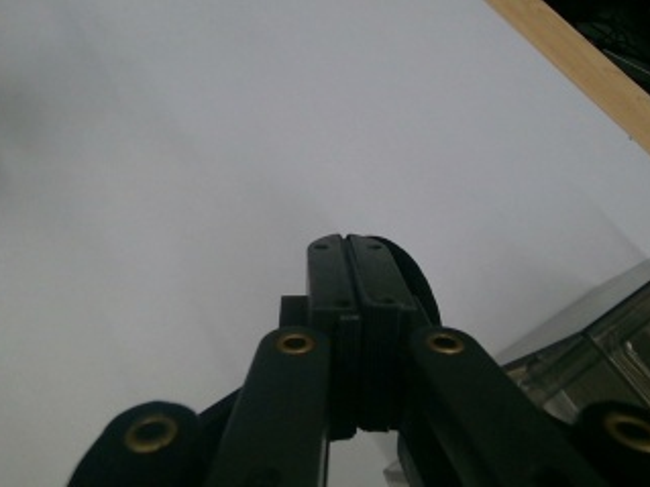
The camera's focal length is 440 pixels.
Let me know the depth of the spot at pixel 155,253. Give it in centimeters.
Its depth is about 24.2cm.
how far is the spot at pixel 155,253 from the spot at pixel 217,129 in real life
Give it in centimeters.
I get 9.9cm.
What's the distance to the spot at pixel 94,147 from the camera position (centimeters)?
26.8cm or so.
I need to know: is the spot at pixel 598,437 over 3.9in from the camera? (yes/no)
No
